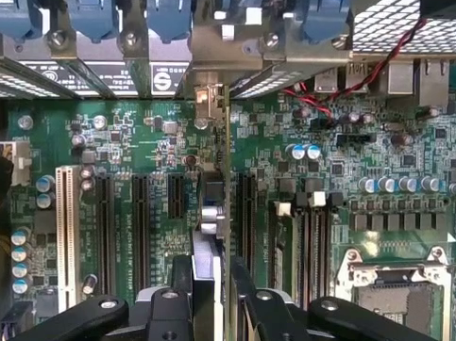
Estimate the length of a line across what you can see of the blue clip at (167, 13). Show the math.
True span ≈ 1.1 cm
Edges: (145, 13), (190, 14)
Apparent span = √((190 − 145)² + (14 − 13)²) = 45 px
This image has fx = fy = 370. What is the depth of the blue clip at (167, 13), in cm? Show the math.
Depth = focal length × true span ÷ apparent span = 370 × 1.1 ÷ 45 = 9.0 cm
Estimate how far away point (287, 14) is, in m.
0.104
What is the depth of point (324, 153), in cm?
22.3
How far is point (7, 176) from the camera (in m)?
0.162
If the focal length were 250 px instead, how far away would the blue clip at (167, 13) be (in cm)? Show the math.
Depth = focal length × true span ÷ apparent span = 250 × 1.1 ÷ 45 = 6.1 cm
